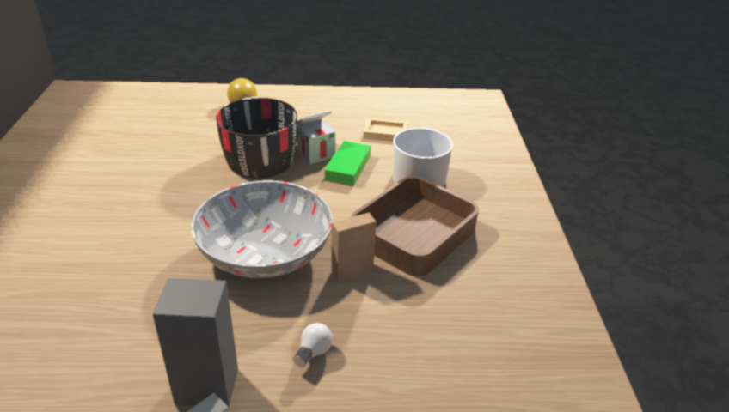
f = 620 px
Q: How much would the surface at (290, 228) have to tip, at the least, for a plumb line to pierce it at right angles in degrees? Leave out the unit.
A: 33
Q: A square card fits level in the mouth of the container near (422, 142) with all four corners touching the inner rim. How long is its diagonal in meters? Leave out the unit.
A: 0.089
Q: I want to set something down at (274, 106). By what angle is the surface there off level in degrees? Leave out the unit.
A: 89
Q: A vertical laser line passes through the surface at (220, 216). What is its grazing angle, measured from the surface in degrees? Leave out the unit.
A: 39
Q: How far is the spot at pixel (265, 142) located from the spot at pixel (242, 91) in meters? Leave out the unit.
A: 0.237
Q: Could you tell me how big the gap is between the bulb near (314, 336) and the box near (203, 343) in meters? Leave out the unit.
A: 0.060
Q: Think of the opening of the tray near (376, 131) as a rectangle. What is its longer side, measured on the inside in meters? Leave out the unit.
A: 0.061
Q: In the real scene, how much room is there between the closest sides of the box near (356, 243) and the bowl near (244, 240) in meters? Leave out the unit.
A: 0.007
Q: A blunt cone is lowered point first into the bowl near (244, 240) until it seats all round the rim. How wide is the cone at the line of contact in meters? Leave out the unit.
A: 0.177
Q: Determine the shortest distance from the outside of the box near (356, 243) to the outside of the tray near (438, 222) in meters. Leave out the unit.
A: 0.015
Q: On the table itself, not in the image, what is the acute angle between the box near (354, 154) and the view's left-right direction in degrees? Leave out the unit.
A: 73
